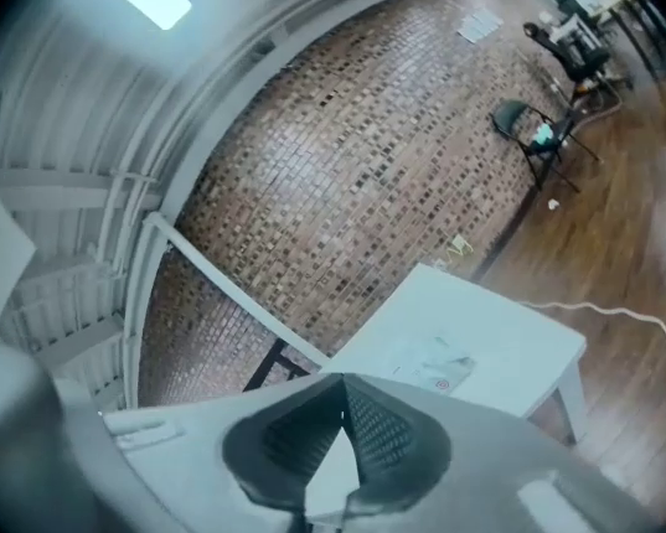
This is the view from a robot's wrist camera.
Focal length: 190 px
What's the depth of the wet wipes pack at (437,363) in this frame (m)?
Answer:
0.324 m.
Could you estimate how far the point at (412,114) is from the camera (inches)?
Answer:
46.8 in.
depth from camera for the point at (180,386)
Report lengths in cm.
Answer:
185.0 cm.
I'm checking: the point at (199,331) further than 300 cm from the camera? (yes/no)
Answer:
No.
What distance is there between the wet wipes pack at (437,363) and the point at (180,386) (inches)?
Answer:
120.2 in.
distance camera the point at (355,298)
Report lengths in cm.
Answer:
145.5 cm.
